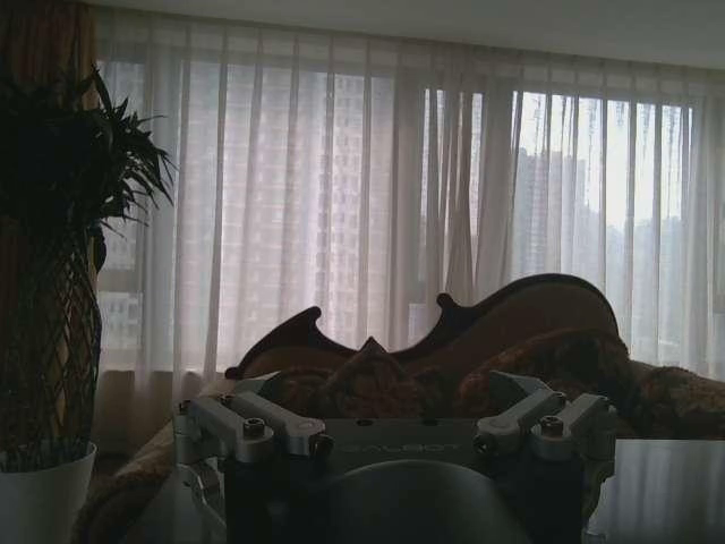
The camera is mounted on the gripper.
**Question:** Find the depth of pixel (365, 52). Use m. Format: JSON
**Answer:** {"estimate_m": 2.439}

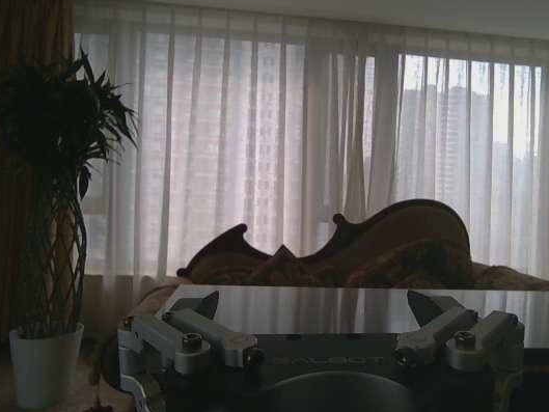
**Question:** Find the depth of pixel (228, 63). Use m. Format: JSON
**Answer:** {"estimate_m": 2.838}

